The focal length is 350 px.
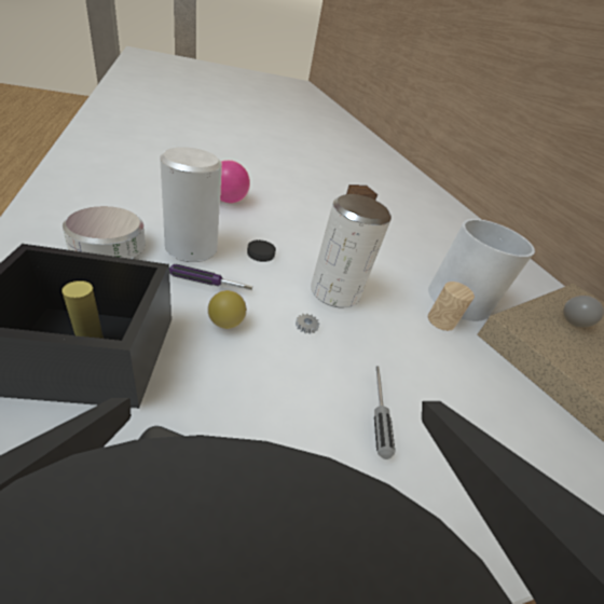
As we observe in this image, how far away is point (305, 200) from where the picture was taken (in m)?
0.664

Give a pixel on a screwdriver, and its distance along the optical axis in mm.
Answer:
(383, 425), 303 mm

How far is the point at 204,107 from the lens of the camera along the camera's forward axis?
1.019 meters

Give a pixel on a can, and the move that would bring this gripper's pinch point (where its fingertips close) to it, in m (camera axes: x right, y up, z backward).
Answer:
[348,249], offset (0.060, 0.095, -0.253)

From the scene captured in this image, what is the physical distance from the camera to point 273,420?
30.2cm

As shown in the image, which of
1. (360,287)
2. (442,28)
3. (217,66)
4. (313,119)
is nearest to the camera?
(360,287)

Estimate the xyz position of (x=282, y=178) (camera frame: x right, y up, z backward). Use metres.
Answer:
(-0.041, 0.252, -0.723)

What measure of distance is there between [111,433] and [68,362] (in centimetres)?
16.8

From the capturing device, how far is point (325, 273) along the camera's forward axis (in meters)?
0.412

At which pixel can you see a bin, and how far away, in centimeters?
(74, 357), 24.5 centimeters

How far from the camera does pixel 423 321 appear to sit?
1.474 feet

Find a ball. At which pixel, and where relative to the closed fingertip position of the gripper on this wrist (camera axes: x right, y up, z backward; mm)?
[227, 309], offset (-64, 32, -219)

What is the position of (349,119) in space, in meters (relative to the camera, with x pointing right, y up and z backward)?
(0.175, 0.666, -1.288)

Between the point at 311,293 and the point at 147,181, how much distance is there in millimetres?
363

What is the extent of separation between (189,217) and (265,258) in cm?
11.5

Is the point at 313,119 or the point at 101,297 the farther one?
the point at 313,119

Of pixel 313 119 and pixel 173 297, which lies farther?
pixel 313 119

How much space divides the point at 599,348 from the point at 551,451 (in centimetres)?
16.8

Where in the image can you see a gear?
[306,327]

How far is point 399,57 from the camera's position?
1.046 m

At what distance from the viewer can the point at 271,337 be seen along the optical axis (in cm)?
37.6

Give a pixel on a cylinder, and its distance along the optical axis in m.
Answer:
[82, 310], 0.284 m

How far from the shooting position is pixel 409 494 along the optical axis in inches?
10.89
